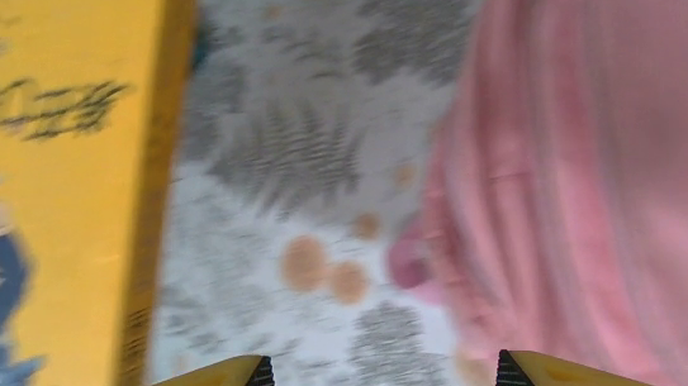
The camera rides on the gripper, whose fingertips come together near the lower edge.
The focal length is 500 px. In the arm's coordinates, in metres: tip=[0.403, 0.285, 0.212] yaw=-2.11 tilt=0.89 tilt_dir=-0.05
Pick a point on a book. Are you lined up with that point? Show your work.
Book: pixel (58, 176)
Going straight down, the gripper lands at: (571, 354)
Gap right in the picture ≈ -0.093 m
Gap up in the picture ≈ 0.053 m
Picture right, in the arm's axes = (cos(yaw), sin(yaw)) = (cos(-2.11), sin(-2.11)) = (-0.513, -0.858)
Picture up, in the arm's axes = (-sin(yaw), cos(yaw)) = (0.858, -0.513)
Move = gap right × picture right + gap up × picture up = -0.093 × (-0.513, -0.858) + 0.053 × (0.858, -0.513) = (0.093, 0.053) m
Target = tip + move = (0.403, 0.285) + (0.093, 0.053) = (0.496, 0.338) m
Length of the move = √(0.093² + 0.053²) = 0.107 m
Lined up (within 0.02 m)? 0.107 ≥ 0.02, so no
